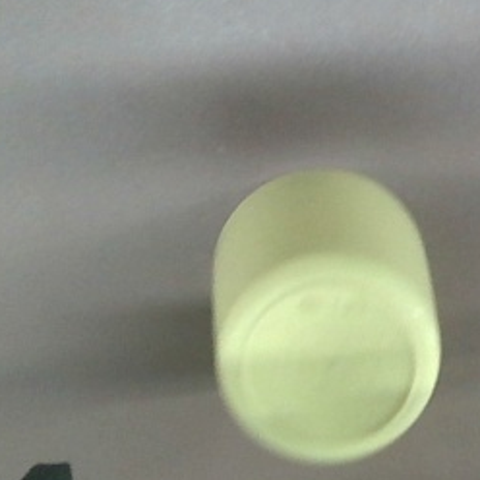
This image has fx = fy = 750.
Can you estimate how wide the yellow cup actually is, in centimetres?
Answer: 5.6
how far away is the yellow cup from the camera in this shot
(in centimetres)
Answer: 18.4
